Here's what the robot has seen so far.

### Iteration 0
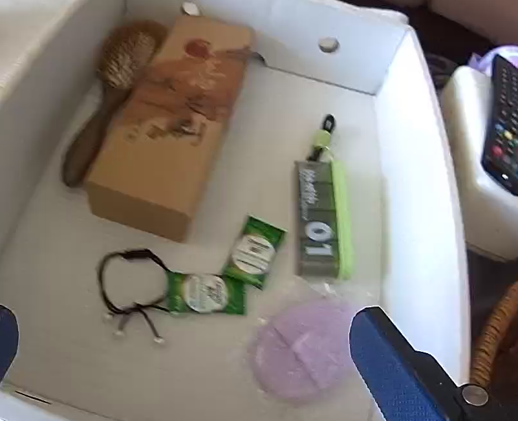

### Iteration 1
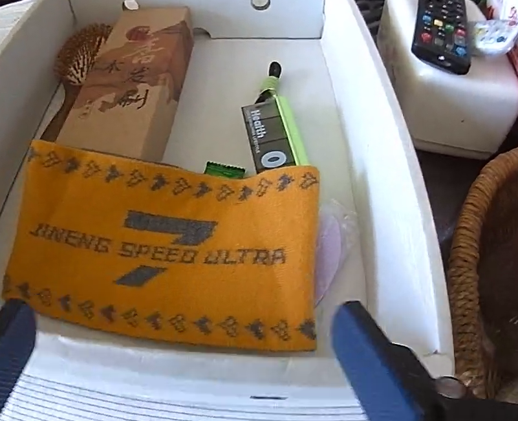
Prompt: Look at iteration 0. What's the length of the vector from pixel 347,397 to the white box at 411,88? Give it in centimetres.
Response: Between pixel 347,397 and the white box at 411,88, the distance is 27.5 centimeters.

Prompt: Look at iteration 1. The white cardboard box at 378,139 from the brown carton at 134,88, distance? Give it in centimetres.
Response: From the white cardboard box at 378,139 to the brown carton at 134,88 it is 20.8 centimeters.

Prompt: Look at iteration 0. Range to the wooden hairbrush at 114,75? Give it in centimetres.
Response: The estimated depth of the wooden hairbrush at 114,75 from the camera is 35.3 centimeters.

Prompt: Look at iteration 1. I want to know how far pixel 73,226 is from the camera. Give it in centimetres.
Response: Looking through the camera, pixel 73,226 is about 26.8 centimeters away.

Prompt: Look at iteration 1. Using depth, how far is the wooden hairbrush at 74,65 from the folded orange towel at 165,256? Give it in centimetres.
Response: The estimated distance from the folded orange towel at 165,256 to the wooden hairbrush at 74,65 is 25.3 centimeters.

